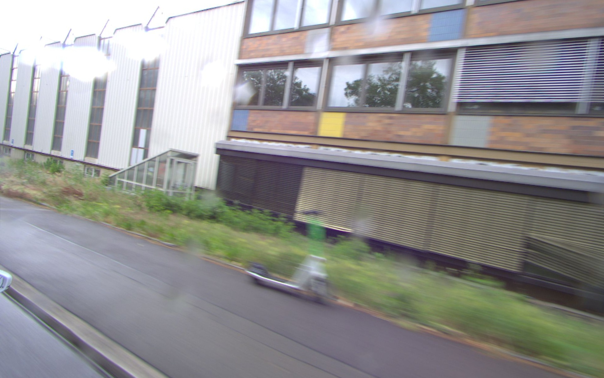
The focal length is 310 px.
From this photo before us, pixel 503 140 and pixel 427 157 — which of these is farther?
pixel 427 157

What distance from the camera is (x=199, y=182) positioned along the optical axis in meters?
16.2

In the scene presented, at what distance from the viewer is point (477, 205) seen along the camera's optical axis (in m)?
9.11

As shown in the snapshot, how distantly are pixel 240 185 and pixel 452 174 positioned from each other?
34.3 ft

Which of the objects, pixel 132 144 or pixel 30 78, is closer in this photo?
pixel 132 144

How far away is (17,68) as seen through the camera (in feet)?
99.5

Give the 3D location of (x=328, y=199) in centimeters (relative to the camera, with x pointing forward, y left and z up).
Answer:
(1164, -94, -7)

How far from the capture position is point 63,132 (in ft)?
80.4

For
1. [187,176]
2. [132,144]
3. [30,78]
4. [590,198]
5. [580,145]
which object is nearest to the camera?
[590,198]

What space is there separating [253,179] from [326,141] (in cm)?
361

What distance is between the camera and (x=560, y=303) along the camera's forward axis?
849 cm

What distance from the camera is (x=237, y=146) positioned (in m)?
14.0

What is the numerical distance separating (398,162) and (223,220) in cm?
593

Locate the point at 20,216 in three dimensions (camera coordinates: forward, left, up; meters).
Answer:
(7.33, 6.68, -0.42)

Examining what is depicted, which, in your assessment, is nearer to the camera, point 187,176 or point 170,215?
point 170,215

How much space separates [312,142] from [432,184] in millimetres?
5062

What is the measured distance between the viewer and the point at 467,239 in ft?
30.3

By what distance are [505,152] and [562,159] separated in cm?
136

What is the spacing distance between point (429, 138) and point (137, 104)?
17697mm

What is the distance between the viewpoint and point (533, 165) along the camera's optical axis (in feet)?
29.5

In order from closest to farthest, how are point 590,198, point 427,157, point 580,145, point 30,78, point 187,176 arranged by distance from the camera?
point 590,198, point 580,145, point 427,157, point 187,176, point 30,78

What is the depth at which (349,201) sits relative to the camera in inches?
442

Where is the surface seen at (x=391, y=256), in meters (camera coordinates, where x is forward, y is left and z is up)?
(10.05, -2.84, -1.84)
